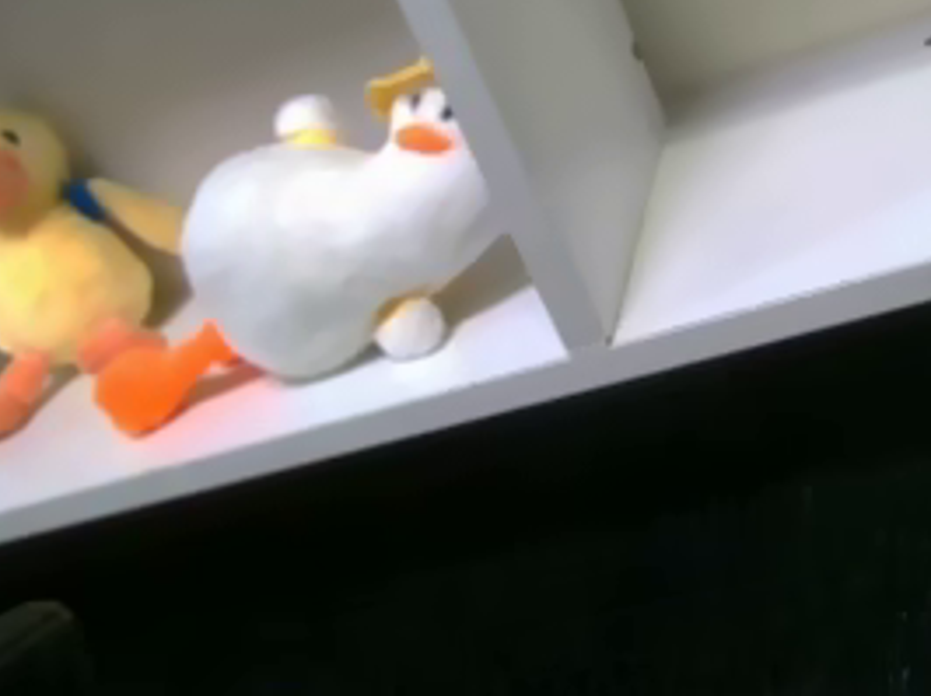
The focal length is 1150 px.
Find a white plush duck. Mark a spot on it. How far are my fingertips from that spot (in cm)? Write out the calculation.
Where the fingertips would meet: at (642, 693), depth: about 9.7 cm
White plush duck: at (327, 246), depth: about 34.9 cm
Ahead = object depth - fingertip depth = 34.9 - 9.7 = 25.2 cm
Right of the fingertips: about -9.5 cm
Down from the fingertips: about -4.7 cm
Straight-line distance = sqrt(ahead^2 + right^2 + down^2) = sqrt(25.2^2 + (-9.5)^2 + (-4.7)^2) = 27.3 cm
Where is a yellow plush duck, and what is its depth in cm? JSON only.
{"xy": [33, 274], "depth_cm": 44.9}
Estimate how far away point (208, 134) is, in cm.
47.0
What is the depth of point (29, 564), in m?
0.551
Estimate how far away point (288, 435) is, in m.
0.353
